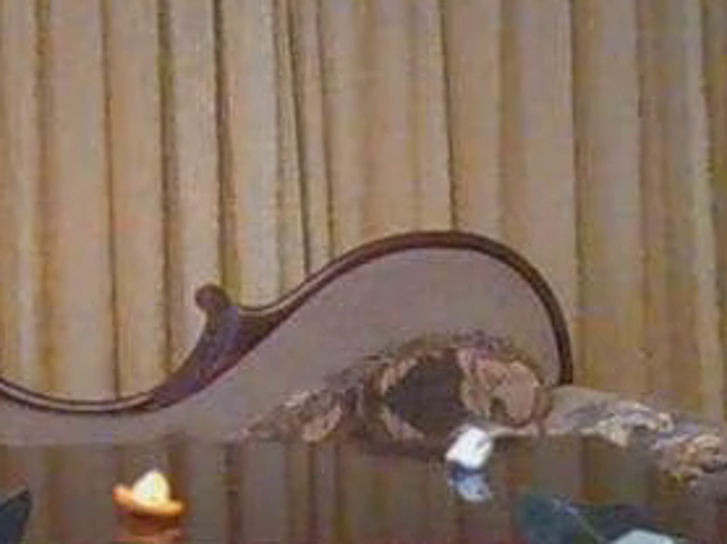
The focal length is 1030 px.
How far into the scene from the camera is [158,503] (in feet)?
2.756

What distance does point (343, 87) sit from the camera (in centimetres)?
291.9

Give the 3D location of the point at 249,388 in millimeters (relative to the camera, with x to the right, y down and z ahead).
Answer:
(-260, 265, 2323)

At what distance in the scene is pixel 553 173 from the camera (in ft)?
9.747

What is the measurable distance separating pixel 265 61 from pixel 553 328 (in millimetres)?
1095

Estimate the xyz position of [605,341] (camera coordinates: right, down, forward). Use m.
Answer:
(0.671, 0.195, 2.992)

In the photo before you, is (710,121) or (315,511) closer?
(315,511)

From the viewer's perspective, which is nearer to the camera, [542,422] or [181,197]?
[542,422]

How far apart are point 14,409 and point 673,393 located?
1.807 meters

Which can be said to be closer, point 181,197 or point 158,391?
point 158,391

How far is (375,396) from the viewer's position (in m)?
2.106

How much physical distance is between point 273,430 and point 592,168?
1353 mm

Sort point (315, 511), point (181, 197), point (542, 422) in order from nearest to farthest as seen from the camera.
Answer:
point (315, 511), point (542, 422), point (181, 197)

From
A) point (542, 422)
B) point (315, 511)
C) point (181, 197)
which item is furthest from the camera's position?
point (181, 197)

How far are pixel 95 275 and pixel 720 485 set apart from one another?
72.61 inches

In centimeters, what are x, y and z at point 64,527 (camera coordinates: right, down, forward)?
(-24.5, 21.0, 81.7)

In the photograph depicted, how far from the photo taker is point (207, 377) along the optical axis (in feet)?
7.748

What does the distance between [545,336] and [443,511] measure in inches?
61.07

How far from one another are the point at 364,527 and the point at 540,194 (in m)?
2.235

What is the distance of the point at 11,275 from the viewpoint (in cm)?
281.1

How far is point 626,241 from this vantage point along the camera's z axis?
2.994 metres

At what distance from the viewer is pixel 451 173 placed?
9.690 ft

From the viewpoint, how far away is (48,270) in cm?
283.5
